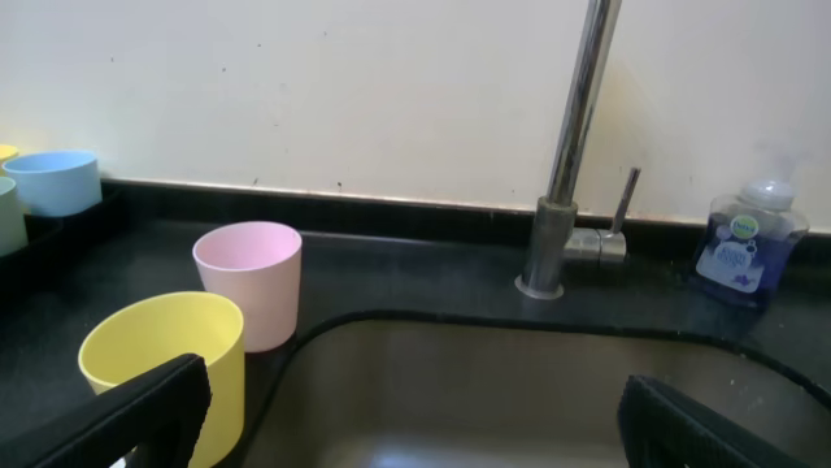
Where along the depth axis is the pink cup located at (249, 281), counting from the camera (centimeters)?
29.8

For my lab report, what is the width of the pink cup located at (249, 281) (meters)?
0.067

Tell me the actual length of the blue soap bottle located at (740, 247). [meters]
0.129

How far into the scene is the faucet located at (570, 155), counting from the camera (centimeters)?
38.2

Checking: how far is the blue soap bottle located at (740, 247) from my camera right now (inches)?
16.7

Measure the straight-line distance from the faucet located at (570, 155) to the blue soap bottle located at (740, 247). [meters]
0.211

